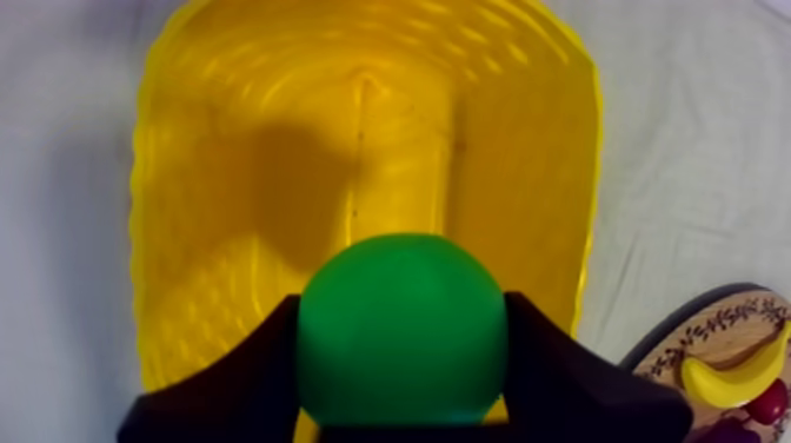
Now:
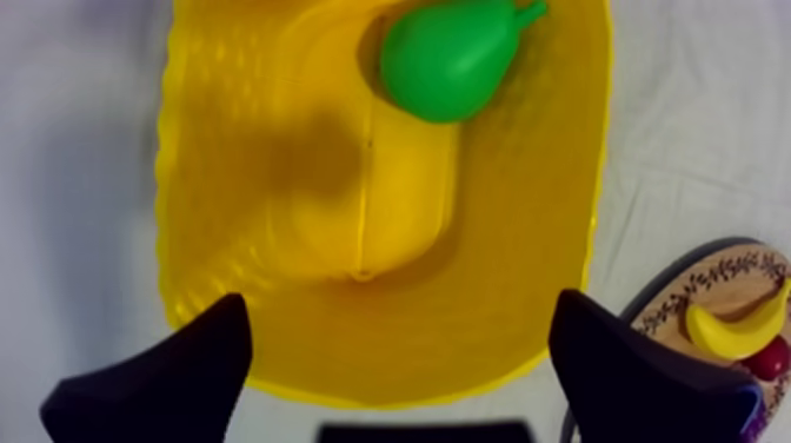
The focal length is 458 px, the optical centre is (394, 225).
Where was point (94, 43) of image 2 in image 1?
[80, 101]
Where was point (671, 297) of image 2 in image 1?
[666, 351]
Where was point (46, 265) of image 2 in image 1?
[42, 319]
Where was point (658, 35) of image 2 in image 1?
[658, 82]
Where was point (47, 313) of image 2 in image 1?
[45, 364]
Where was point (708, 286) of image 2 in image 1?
[704, 337]
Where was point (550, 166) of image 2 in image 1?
[536, 244]
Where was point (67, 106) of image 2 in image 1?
[56, 165]
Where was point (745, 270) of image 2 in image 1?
[744, 317]
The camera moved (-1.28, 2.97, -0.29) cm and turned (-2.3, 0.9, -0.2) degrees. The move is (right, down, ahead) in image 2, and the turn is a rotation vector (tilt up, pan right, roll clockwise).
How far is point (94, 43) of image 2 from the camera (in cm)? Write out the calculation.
In image 1: (80, 101)
Lens distortion: too large to triangulate
Estimated depth ≈ 24.4 cm
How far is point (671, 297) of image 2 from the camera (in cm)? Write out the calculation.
In image 1: (666, 351)
Lens distortion: too large to triangulate
Estimated depth ≈ 31.7 cm
